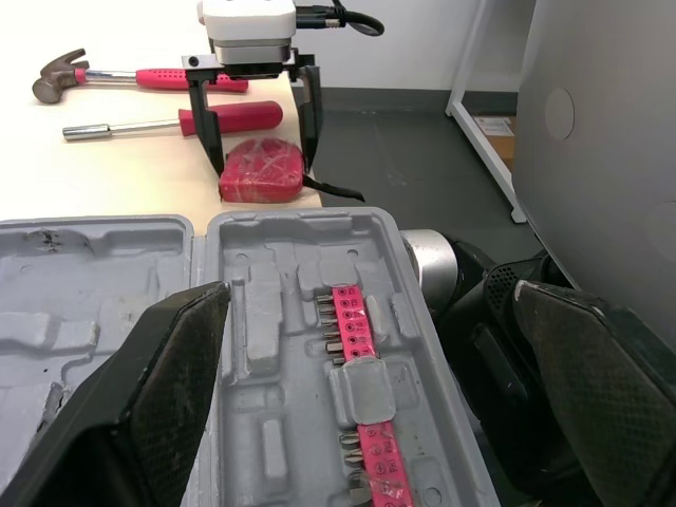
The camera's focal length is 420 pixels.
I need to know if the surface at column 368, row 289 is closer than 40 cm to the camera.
Yes.
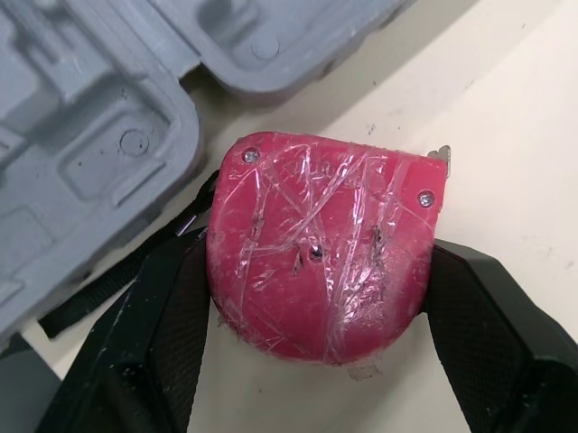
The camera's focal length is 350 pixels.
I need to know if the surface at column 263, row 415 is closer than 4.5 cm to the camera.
No.
